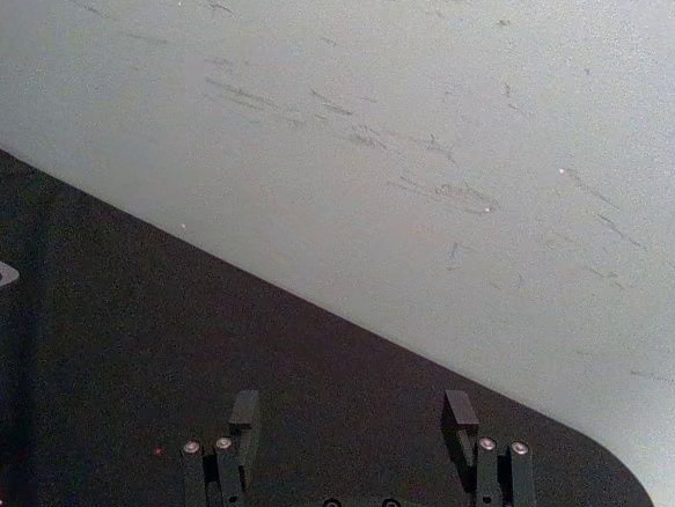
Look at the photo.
**Question:** Depth of the point at [507, 109] from the viewer? No need to be exact. Tell me briefly.
**Answer:** 36 centimeters.

**Question:** Estimate the distance that separates the point at [21, 234] and the point at [560, 152]. No need to be exact. Tell me briefly.
**Answer:** Roughly 45 centimeters.

**Question:** For this image, determine the depth of the point at [452, 299]. No need to be exact. Tell me briefly.
**Answer:** Roughly 42 centimeters.

**Question:** In this photo, does the point at [21, 234] lie less than 80 centimeters from the point the shot was taken from? Reply YES or NO.
**Answer:** YES

**Question:** How far into the scene is the point at [435, 457], counting from the camera? No need to be exact. Tell me briefly.
**Answer:** I'd estimate 34 centimeters.

**Question:** please estimate depth for the point at [488, 169]
No need to be exact. Tell me briefly.
**Answer:** It's about 38 centimeters away.

**Question:** If I'm looking through this camera, how far away is the point at [560, 152]? No need to be exact. Tell me briefly.
**Answer:** Estimated at 36 centimeters.

**Question:** Where along the depth axis is the point at [483, 78], counting from the camera? No need to be exact. Tell me briefly.
**Answer:** Somewhere near 35 centimeters.

